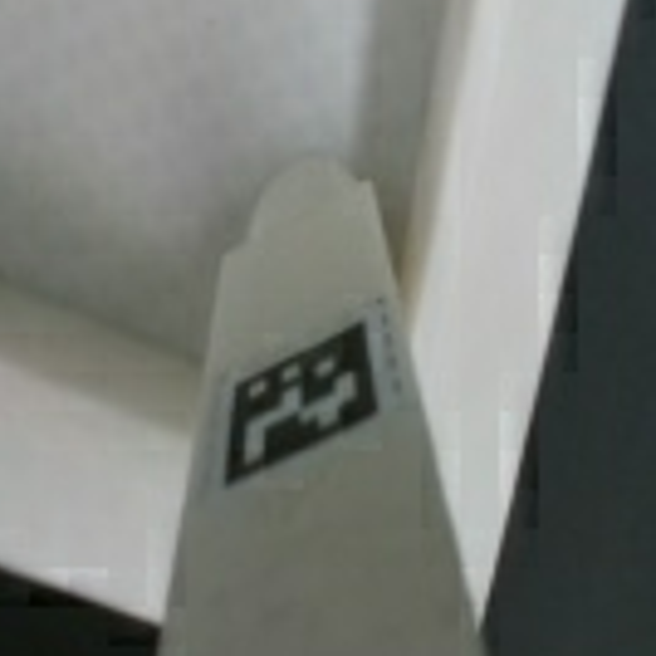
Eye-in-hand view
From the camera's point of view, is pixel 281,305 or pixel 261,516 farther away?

Looks like pixel 281,305.

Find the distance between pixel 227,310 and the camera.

0.139 m, roughly.

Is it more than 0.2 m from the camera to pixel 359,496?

no

